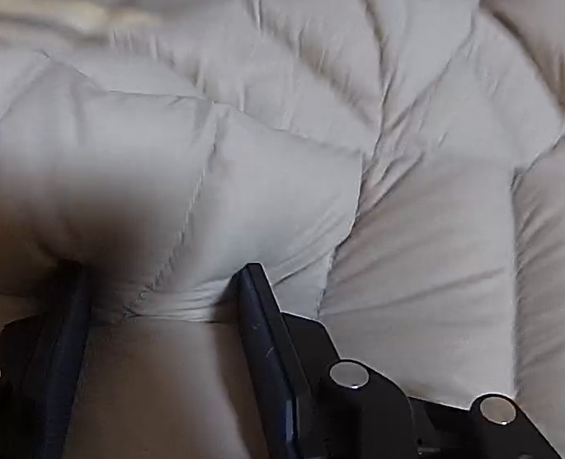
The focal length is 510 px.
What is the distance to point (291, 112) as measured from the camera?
14.6 cm

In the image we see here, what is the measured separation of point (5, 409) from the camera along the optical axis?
6.9 cm

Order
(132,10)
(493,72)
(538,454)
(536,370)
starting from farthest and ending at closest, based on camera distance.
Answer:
(132,10) > (493,72) > (536,370) > (538,454)

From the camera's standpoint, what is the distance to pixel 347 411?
3.08 inches

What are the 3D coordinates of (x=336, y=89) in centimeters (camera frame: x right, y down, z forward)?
(1.7, -4.2, 15.3)

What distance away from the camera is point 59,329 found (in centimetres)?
8.6

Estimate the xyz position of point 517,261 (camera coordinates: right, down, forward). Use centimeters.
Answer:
(6.4, 1.0, 12.8)

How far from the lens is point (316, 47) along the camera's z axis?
0.156 meters

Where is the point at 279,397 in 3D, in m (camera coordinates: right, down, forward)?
(0.000, 0.028, 0.084)

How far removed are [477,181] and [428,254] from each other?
3.3 centimetres

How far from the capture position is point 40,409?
0.070 m

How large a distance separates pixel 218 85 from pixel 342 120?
0.038m

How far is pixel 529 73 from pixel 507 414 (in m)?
0.150

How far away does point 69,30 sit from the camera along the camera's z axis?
0.180 m

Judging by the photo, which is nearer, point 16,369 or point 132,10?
point 16,369

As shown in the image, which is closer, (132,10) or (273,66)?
(273,66)

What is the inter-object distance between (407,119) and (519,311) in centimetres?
6.8

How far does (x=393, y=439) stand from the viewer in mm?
71

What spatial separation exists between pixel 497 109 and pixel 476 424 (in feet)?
0.399

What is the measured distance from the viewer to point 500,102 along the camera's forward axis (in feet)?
0.548

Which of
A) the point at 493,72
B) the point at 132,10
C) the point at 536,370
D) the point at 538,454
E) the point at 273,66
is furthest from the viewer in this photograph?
the point at 132,10

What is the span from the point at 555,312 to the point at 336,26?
110 mm

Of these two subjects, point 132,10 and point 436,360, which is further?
point 132,10
